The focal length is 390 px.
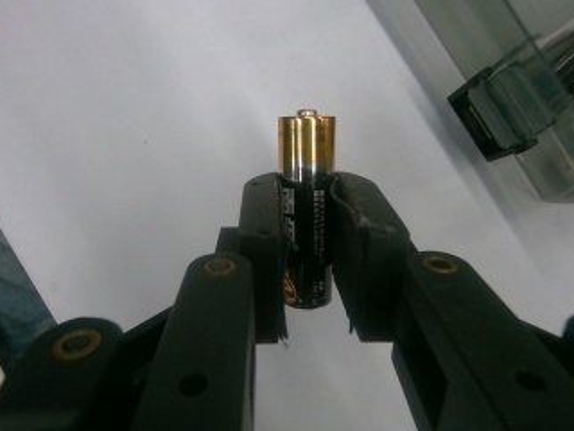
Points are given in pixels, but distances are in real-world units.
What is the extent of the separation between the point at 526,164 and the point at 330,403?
0.11 meters

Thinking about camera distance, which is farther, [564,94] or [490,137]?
[490,137]

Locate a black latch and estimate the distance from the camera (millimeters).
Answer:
(497, 112), 114 millimeters

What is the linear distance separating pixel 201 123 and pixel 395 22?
0.08m

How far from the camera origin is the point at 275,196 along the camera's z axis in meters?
0.09

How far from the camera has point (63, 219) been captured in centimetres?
15.0

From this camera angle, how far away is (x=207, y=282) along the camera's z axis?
6.7cm

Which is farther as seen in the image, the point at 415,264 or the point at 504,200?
the point at 504,200

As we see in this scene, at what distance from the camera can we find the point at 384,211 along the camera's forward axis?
0.267 feet

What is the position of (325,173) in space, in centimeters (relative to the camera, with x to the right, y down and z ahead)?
(0.8, -0.9, 8.6)

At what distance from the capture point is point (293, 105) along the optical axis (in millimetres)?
143

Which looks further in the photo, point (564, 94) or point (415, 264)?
point (564, 94)

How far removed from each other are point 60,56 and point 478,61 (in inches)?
5.92

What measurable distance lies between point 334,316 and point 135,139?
100 mm

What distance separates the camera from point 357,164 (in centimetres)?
14.2

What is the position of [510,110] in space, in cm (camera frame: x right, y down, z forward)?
(6.3, -2.9, 11.0)

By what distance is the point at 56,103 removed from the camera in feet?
0.49

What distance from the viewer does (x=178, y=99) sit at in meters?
0.15
